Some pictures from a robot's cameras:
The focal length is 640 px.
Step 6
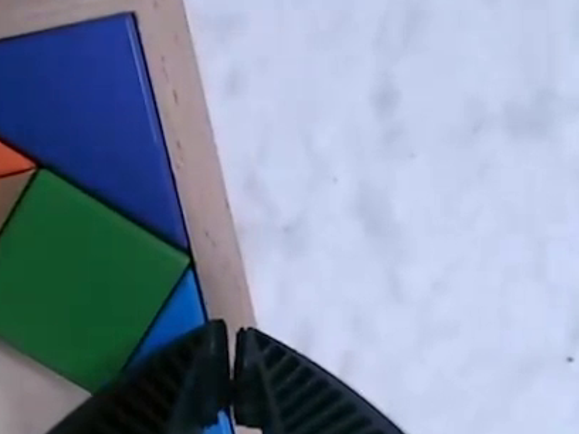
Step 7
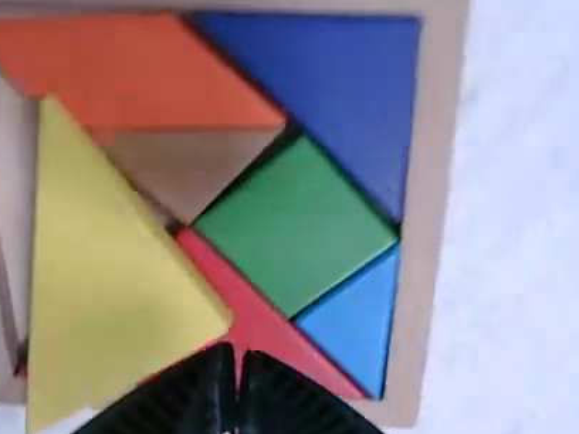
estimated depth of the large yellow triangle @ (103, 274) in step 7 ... 15.9 centimeters
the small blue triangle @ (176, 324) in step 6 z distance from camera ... 13.8 centimeters
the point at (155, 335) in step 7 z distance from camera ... 16.4 centimeters
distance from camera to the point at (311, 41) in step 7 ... 14.1 centimeters
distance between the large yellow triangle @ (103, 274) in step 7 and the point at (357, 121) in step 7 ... 7.3 centimeters
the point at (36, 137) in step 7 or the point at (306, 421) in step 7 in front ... The point at (306, 421) in step 7
